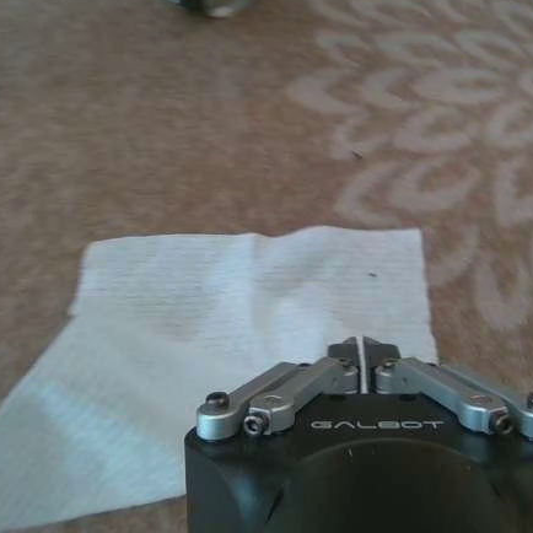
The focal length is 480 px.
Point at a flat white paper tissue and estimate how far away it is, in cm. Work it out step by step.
Position in the image: (233, 337)
Edge pixels: (8, 395), (428, 311)
Size in the image = sqrt((428 - 8)^2 + (395 - 311)^2) = 428 px
Actual size ≈ 20.7 cm
Depth = focal length * actual size / size in the image = 480 * 20.7 / 428 = 23.2 cm
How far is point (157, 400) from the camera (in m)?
0.22
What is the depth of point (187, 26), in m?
0.35
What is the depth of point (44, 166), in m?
0.29
